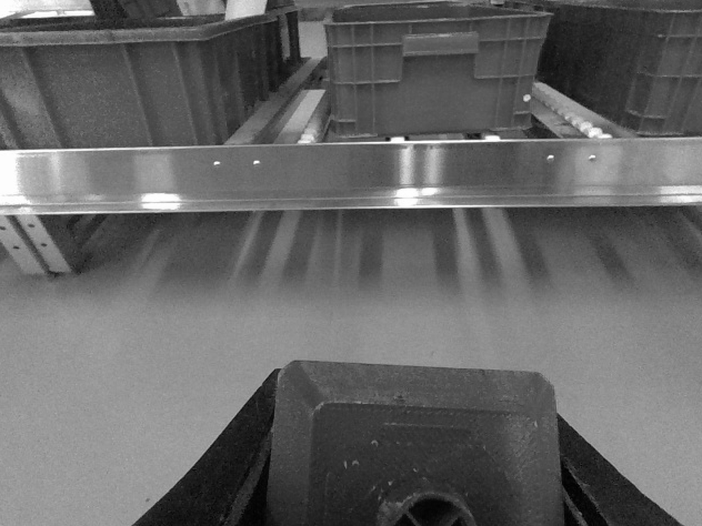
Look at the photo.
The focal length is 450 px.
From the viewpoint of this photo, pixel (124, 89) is 62.3 cm away.
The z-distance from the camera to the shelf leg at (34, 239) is 95.2 cm.
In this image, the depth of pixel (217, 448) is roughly 7.0 cm.
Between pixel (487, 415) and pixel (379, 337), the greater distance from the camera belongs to pixel (379, 337).
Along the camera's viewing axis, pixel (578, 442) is 7.4 cm out.
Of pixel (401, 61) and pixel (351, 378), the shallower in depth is pixel (351, 378).
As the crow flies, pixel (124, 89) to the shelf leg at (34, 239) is 51.9 cm.
